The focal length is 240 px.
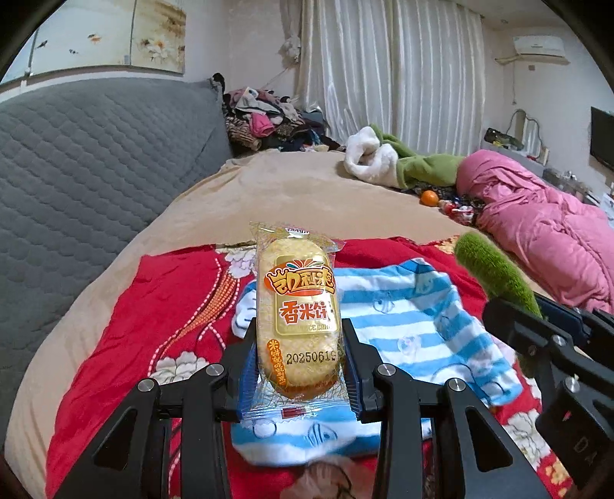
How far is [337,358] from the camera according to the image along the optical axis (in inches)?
3.71

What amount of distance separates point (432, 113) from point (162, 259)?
280.8cm

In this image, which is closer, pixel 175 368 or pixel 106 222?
pixel 175 368

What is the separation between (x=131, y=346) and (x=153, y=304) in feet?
0.32

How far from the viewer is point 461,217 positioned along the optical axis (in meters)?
0.61

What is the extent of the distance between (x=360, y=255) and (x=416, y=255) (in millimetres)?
109

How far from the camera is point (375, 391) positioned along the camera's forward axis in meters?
0.07

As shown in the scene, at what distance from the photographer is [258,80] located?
1.86m

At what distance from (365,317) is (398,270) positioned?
91 millimetres

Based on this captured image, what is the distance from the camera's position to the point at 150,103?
64.0 centimetres

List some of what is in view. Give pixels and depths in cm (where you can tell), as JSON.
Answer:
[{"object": "tan bedsheet", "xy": [307, 184], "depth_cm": 85.9}, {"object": "rice cracker pack", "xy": [297, 307], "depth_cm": 10.3}, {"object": "tangerine", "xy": [429, 197], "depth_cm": 73.5}, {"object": "pink quilt", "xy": [537, 230]}]

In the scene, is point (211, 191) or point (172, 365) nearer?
point (172, 365)

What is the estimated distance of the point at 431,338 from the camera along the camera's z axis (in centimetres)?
30.2

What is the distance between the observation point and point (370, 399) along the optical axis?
0.07 metres

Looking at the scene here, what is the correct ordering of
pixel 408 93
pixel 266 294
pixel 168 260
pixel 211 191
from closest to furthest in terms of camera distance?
pixel 266 294
pixel 168 260
pixel 211 191
pixel 408 93

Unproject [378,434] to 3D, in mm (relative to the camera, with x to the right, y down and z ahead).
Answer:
(73, 167, 178)

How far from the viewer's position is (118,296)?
375mm

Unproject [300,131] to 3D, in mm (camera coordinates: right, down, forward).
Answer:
(-20, -993, 1591)
